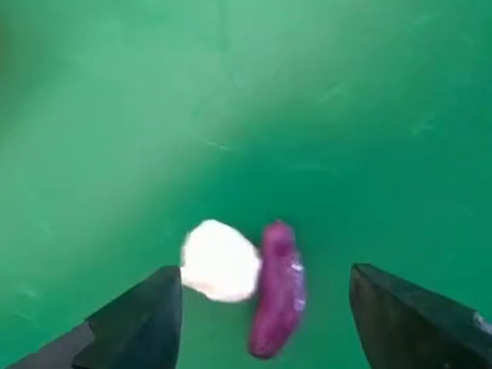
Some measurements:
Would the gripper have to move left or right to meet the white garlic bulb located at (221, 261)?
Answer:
Confirmed: left.
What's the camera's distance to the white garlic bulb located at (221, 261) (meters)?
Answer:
Somewhere near 0.167 metres.
